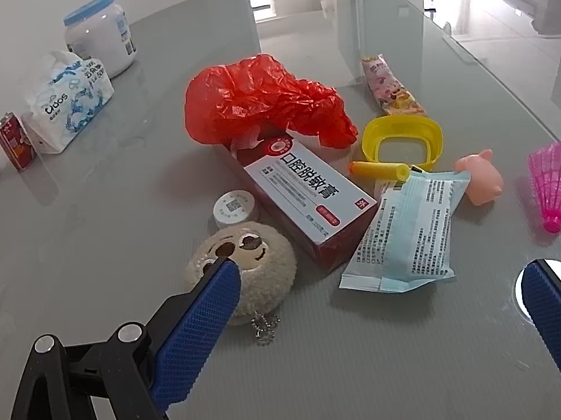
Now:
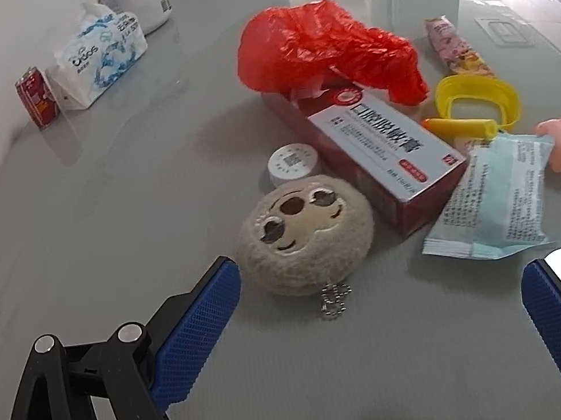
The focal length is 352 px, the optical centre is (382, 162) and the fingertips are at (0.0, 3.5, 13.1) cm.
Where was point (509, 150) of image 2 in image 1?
[420, 190]
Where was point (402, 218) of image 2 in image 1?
[320, 257]
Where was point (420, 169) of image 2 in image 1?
[334, 214]
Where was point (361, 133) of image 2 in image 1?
[287, 181]
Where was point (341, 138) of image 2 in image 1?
[269, 187]
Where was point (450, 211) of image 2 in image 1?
[362, 250]
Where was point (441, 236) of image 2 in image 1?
[355, 272]
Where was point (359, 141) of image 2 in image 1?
[285, 189]
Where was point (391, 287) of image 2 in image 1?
[315, 316]
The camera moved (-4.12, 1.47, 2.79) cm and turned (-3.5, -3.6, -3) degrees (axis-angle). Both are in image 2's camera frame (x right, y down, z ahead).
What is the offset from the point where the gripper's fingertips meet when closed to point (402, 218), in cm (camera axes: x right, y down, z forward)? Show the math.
Same point in image 1: (320, 257)
Lens distortion: small
Without the rotation = (320, 257) rotated by (3.5, 3.6, 3) degrees = (339, 231)
Shift in x = 339 - 402 = -63 px
Pixels from centre = 339 - 382 = -43 px
Depth = (focal length · move right - pixels from centre · move ahead) / shift = (352 · (-4.12) - (-43) · 2.79) / (-63) = (-1450.24 - (-119.97)) / (-63) = -1330.27 / (-63) = 21.1 cm
Right of the camera = (x - centre x) · depth / focal length = (402 - 382) · 21.1 / 352 = 1.2 cm
Down from the camera = (y - centre y) · depth / focal length = (218 - 162) · 21.1 / 352 = 3.4 cm
Offset = (right, down, depth) - fingertips = (1.2, 3.4, 21.1) - (0.0, 3.5, 13.1) = (1.2, -0.1, 8.0) cm
Between the fingers? no
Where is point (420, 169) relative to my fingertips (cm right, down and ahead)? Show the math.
Same point in image 1: (334, 214)
Lens distortion: small
Without the rotation = (334, 214) rotated by (3.5, 3.6, 3) degrees = (355, 190)
Shift in x = 355 - 420 = -65 px
Pixels from centre = 355 - 382 = -27 px
Depth = (focal length · move right - pixels from centre · move ahead) / shift = (352 · (-4.12) - (-27) · 2.79) / (-65) = (-1450.24 - (-75.33)) / (-65) = -1374.91 / (-65) = 21.2 cm
Right of the camera = (x - centre x) · depth / focal length = (420 - 382) · 21.2 / 352 = 2.3 cm
Down from the camera = (y - centre y) · depth / focal length = (169 - 162) · 21.2 / 352 = 0.4 cm
Offset = (right, down, depth) - fingertips = (2.3, 0.4, 21.2) - (0.0, 3.5, 13.1) = (2.3, -3.1, 8.1) cm
Between the fingers? no
